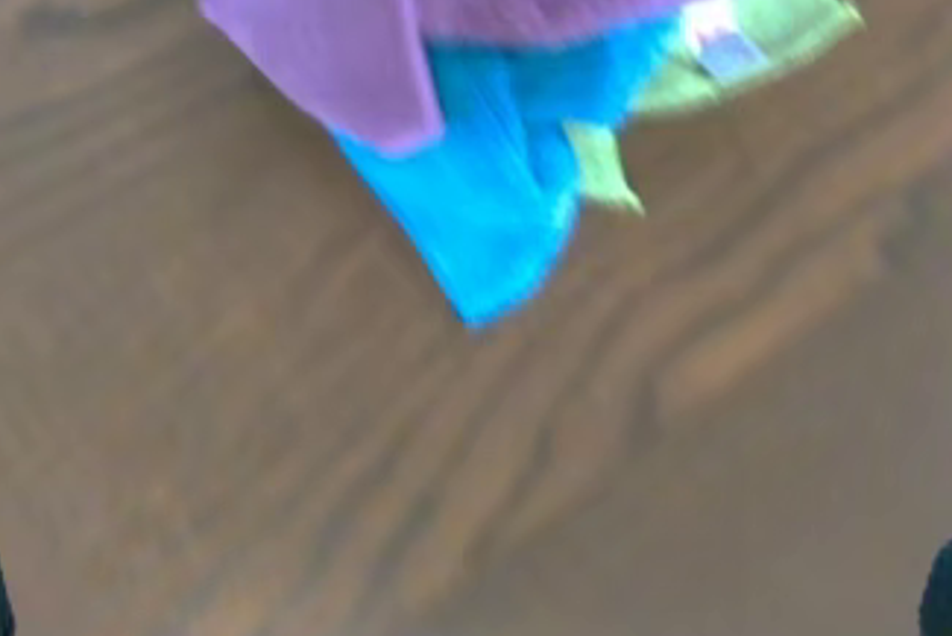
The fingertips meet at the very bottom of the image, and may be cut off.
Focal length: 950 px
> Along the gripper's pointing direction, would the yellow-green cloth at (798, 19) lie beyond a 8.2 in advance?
yes
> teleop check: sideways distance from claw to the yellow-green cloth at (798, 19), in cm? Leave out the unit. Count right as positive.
12.6
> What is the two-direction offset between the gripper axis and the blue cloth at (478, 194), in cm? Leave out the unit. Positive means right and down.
(0.7, 4.4)
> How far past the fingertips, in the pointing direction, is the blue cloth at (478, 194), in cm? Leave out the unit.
23.3
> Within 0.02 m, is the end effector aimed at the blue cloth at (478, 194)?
no
